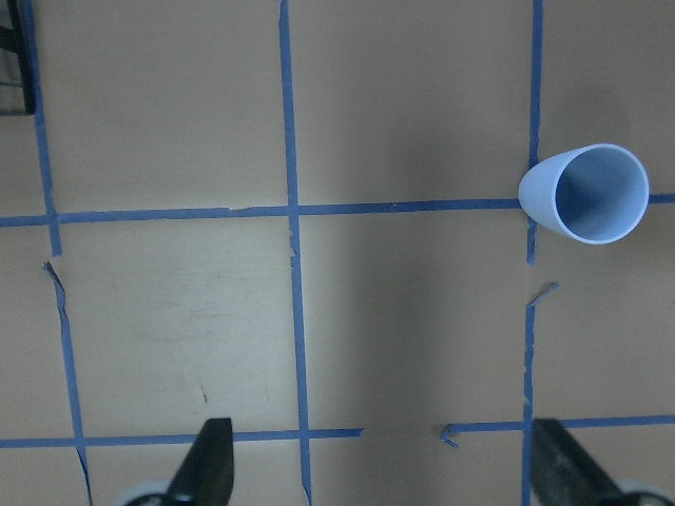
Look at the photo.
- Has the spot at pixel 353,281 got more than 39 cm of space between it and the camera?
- Yes.
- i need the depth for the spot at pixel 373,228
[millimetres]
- 492 mm.
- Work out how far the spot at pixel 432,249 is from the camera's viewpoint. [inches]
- 19.5 in.
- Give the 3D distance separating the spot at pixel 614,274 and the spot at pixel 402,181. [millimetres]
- 242 mm.
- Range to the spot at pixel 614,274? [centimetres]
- 50.5 cm.
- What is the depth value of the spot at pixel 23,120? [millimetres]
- 469 mm.
